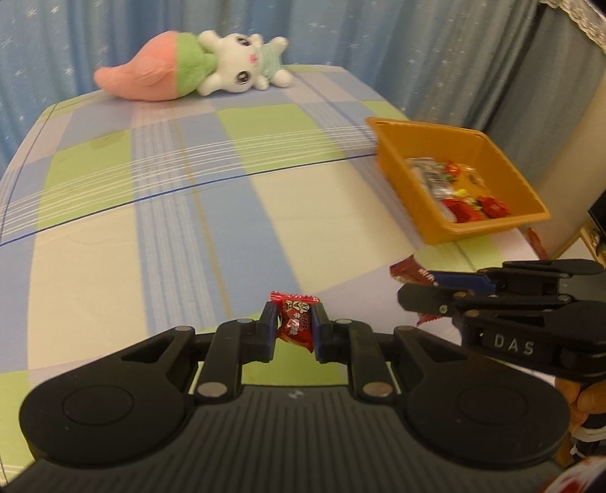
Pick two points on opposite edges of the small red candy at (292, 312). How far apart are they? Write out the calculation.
Physical span: about 2.7 cm
Edges: (289, 342), (295, 294)
Span in pixels = sqrt((295 - 289)^2 + (342 - 294)^2) = 48 px
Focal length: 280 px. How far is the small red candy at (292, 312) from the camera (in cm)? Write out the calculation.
Distance from the camera = focal length * physical span / span in pixels = 280 * 2.7 / 48 = 15.8 cm
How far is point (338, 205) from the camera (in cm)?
33.6
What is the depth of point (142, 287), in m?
0.237
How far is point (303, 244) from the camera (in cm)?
29.5
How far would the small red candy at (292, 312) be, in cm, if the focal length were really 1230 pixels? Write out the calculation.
Distance from the camera = focal length * physical span / span in pixels = 1230 * 2.7 / 48 = 69.2 cm
